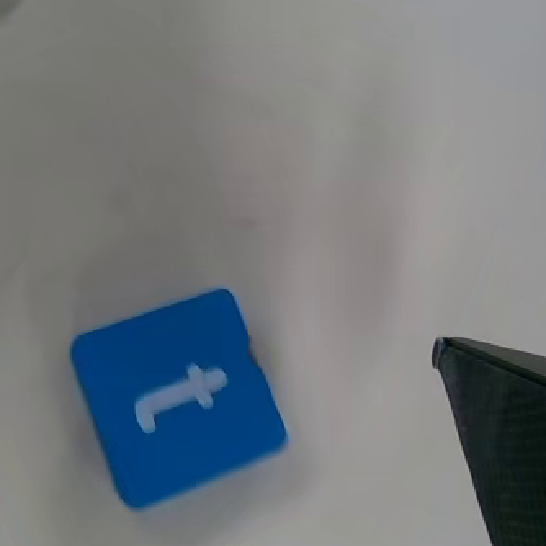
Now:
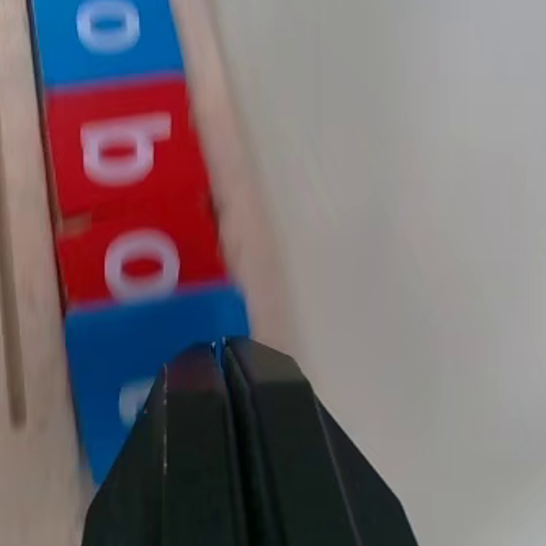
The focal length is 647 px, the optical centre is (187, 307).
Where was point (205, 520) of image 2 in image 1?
on the gripper
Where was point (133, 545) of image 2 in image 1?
on the gripper
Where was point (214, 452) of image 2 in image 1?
on the gripper
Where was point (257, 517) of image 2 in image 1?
on the gripper
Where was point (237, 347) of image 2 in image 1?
on the gripper
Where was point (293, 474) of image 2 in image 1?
on the gripper
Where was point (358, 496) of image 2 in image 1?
on the gripper
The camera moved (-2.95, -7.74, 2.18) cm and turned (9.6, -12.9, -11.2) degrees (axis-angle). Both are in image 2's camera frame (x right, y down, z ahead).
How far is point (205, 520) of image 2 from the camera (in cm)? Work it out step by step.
Match in image 1: it moves with the camera, so can't triangulate
Depth by eye: about 5.9 cm
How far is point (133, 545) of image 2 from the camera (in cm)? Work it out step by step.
Match in image 1: it moves with the camera, so can't triangulate
Depth by eye: about 5.9 cm
